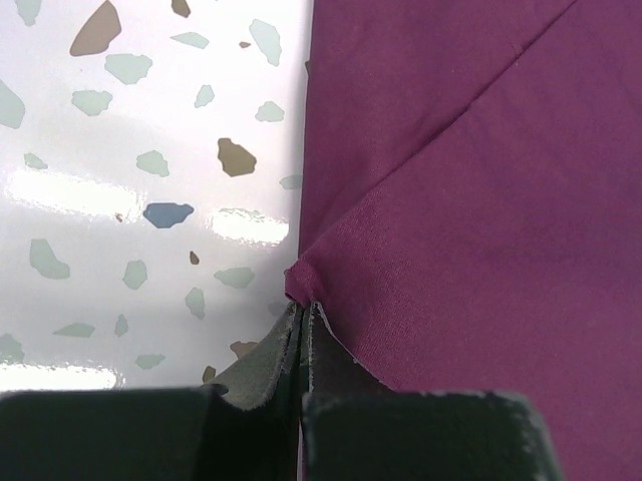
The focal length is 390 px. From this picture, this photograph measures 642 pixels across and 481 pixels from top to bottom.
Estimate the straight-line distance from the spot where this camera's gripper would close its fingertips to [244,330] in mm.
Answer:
42

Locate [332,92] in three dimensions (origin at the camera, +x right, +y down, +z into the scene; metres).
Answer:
(0.002, -0.072, 0.185)

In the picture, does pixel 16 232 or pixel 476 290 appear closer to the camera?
pixel 16 232

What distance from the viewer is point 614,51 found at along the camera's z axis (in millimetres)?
221

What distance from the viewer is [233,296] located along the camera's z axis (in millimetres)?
174

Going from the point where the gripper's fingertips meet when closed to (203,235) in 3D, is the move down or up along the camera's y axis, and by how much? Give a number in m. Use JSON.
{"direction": "up", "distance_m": 0.028}

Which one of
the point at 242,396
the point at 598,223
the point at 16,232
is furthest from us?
the point at 598,223

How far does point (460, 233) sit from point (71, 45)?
0.623 feet

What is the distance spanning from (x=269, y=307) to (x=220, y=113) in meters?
0.090

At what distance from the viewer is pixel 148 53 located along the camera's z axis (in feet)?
0.540

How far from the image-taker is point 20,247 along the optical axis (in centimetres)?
14.8

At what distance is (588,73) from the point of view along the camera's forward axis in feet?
0.708

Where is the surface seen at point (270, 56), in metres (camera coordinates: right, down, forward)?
(-0.027, -0.088, 0.182)

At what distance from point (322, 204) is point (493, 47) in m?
0.125

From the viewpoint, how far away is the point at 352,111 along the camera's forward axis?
185 mm

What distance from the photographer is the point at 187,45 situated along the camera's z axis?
17.0 centimetres

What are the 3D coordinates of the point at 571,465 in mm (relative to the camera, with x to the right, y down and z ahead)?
(134, 122, 212)

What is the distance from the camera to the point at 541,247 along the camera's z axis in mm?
207

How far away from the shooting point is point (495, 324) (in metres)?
0.201

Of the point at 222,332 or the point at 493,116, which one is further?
the point at 493,116

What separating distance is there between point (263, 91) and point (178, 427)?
17.3cm

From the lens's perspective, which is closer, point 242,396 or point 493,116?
point 242,396

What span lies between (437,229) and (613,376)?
13.8cm

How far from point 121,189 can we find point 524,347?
0.209m

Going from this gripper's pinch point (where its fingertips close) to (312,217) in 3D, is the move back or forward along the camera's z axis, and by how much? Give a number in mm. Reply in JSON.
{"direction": "forward", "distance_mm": 34}

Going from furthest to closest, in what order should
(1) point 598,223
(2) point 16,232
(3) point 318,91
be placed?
(1) point 598,223, (3) point 318,91, (2) point 16,232

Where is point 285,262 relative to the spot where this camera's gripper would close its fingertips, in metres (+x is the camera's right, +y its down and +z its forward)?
(-0.011, -0.016, 0.034)
